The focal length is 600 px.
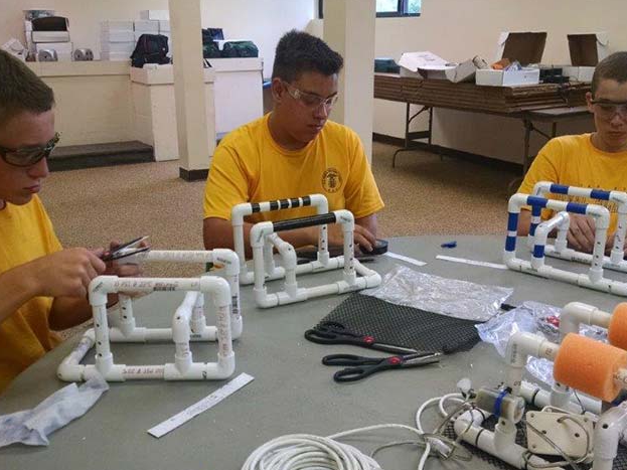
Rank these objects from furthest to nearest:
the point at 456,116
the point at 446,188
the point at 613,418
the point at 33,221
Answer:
the point at 456,116 → the point at 446,188 → the point at 33,221 → the point at 613,418

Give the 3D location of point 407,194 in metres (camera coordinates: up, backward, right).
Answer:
(0.34, -5.04, 0.78)

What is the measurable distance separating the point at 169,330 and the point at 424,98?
4.40m

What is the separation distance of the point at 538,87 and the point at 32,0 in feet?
17.4

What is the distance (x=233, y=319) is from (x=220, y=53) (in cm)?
620

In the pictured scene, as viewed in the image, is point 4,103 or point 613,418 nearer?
point 613,418

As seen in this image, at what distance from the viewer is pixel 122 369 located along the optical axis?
106 centimetres

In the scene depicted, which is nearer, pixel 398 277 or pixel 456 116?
pixel 398 277

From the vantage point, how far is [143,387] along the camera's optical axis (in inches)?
40.9

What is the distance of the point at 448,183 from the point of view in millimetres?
5386

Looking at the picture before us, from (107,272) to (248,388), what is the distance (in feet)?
1.27

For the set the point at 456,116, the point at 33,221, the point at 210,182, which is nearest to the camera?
the point at 33,221

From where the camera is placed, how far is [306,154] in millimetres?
1903

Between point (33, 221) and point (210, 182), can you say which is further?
point (210, 182)

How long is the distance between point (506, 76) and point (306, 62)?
297cm

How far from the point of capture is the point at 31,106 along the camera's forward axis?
3.58 feet

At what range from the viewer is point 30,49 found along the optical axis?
20.6ft

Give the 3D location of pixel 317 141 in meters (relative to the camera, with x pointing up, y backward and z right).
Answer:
(0.30, -1.93, 0.01)

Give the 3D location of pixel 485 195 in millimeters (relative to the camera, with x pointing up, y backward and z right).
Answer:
(323, -4977, 1415)

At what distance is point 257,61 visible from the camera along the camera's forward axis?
278 inches

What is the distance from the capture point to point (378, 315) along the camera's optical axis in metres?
1.29

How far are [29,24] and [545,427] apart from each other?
679 cm

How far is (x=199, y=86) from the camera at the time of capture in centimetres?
525
